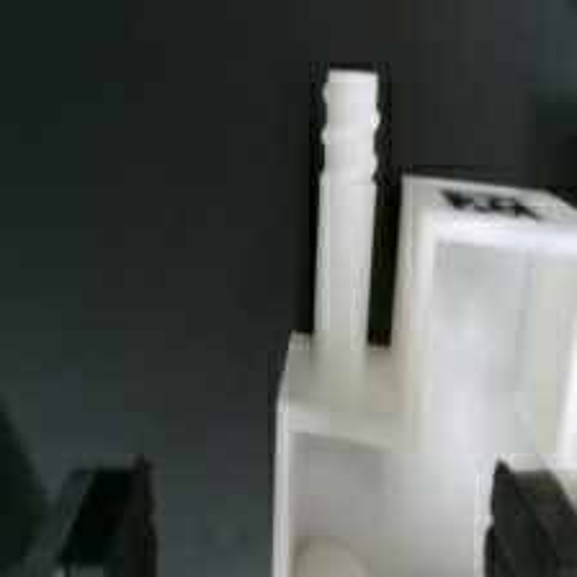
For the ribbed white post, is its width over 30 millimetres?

No.

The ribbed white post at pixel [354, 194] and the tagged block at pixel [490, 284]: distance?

I'd say 48 millimetres.

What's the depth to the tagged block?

Depth: 120 millimetres.

